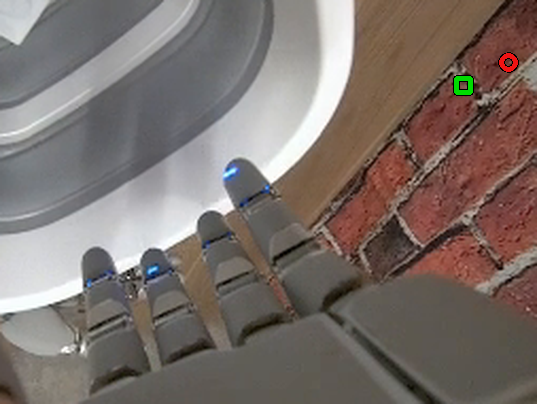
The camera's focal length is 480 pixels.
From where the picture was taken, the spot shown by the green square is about 0.586 metres away.
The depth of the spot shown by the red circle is 0.552 metres.
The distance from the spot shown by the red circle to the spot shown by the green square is 0.045 metres.
